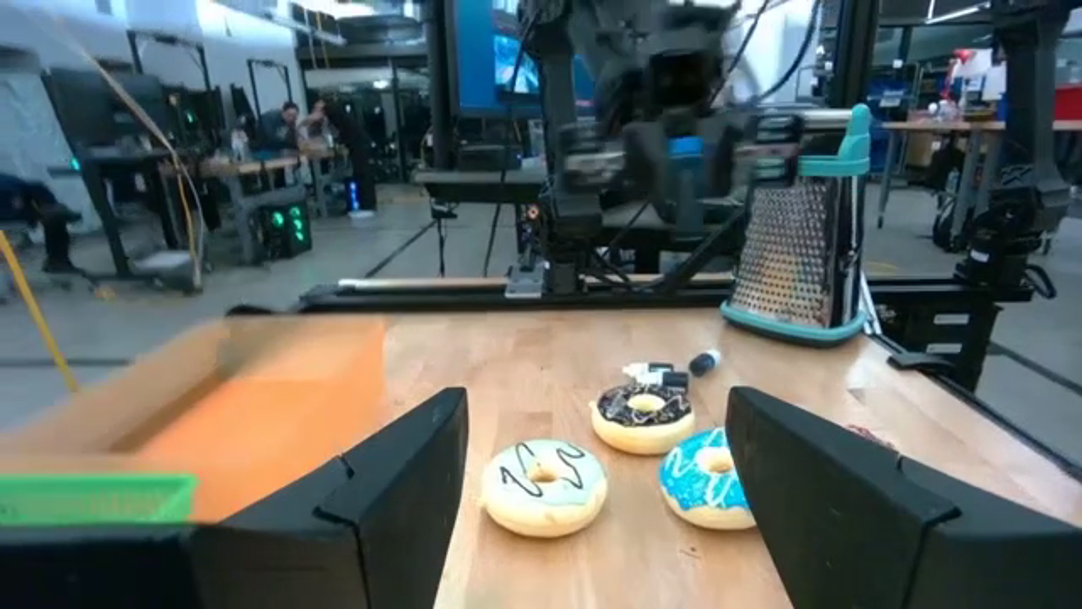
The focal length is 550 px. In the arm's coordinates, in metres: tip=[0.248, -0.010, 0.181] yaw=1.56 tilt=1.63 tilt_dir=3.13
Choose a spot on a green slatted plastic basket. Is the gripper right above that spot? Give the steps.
Green slatted plastic basket: at (54, 499)
Where the gripper would land: below the image
Offset right in the image ≈ -0.307 m
Offset up in the image ≈ 0.178 m
Image right, in the arm's axes = (cos(yaw), sin(yaw)) = (cos(1.56), sin(1.56)) = (0.011, 1.000)
Image up, in the arm's axes = (-sin(yaw), cos(yaw)) = (-1.000, 0.011)
Move = offset right · image right + offset up · image up = -0.307 · (0.011, 1.000) + 0.178 · (-1.000, 0.011) = (-0.181, -0.305) m
New position = tip + move = (0.248, -0.010) + (-0.181, -0.305) = (0.067, -0.315) m
Distance to move = √((-0.181)² + (-0.305)²) = 0.355 m
Lined up (within 0.02 m)? 0.355 ≥ 0.02, so no
